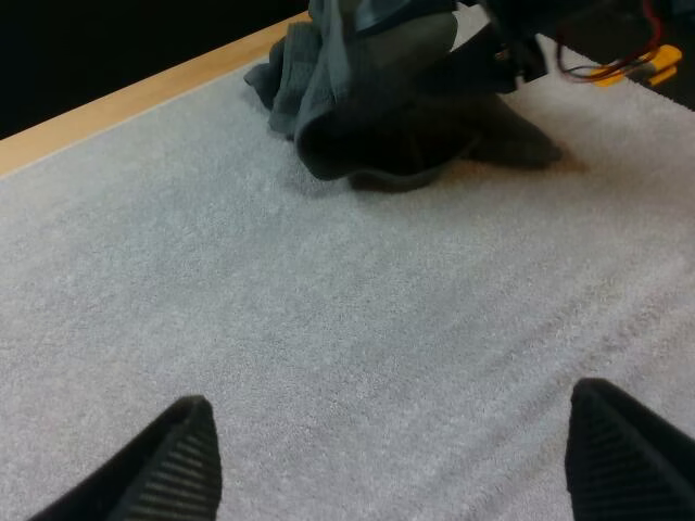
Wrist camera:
> Which is nearer to the camera, would you say: point (126, 410) or point (51, 141)?
point (126, 410)
> Point (495, 217) is how far from the camera, in cm?
59 cm
> So how far away from us is the towel at (370, 119) in this picture, in cm?
60 cm
> Point (606, 75) is further than point (556, 265) by how much, in cm?
18 cm
> Along the viewing direction, how far away is point (23, 354), in cm?
49 cm
